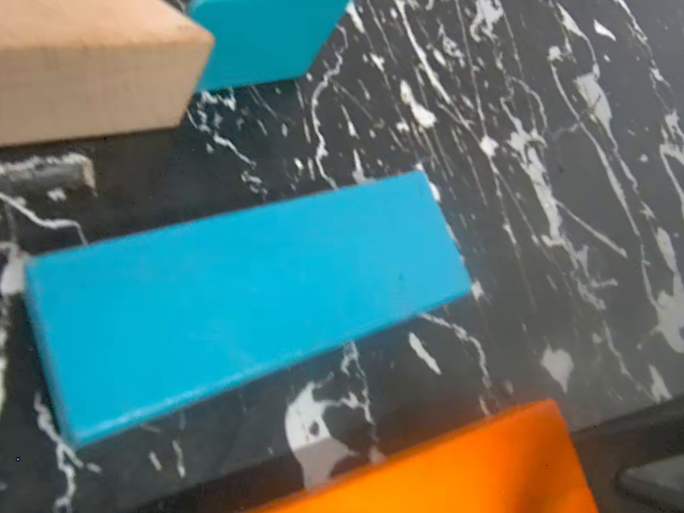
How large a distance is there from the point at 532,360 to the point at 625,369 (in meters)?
0.04

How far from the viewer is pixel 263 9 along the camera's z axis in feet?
0.38

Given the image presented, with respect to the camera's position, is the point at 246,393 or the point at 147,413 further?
the point at 246,393

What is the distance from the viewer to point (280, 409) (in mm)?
116

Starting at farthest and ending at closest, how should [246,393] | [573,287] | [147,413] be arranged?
[573,287] > [246,393] > [147,413]

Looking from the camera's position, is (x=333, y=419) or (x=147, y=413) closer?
(x=147, y=413)

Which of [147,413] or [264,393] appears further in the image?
[264,393]

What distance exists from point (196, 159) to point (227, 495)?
6.6 cm

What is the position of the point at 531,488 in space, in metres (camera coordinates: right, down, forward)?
(0.035, 0.042, 0.113)

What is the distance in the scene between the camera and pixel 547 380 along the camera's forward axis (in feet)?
0.51

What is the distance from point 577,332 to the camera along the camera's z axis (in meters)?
0.17

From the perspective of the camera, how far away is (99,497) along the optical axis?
0.312ft

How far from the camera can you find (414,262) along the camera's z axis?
128 millimetres

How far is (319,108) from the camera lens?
0.15 m

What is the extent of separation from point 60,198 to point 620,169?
0.581ft

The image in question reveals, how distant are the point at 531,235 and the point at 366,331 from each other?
0.253 feet

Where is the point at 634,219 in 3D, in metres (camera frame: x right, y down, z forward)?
(0.094, -0.011, 0.199)

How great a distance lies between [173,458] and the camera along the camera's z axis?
10.3cm

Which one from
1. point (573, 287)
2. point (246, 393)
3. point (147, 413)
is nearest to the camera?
point (147, 413)

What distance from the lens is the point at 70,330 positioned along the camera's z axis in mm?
89

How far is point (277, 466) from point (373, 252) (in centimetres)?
4.5

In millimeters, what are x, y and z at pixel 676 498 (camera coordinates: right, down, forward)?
(71, 49, 130)

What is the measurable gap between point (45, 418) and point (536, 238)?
13.6 centimetres
